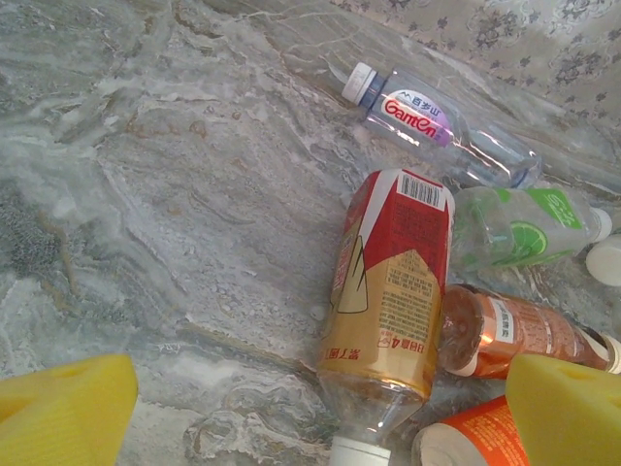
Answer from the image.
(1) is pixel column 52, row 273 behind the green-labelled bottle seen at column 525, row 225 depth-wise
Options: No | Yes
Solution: No
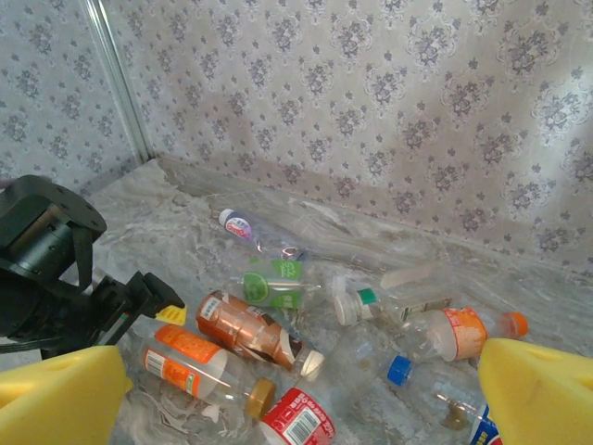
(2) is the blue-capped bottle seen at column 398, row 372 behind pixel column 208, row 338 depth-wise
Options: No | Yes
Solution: No
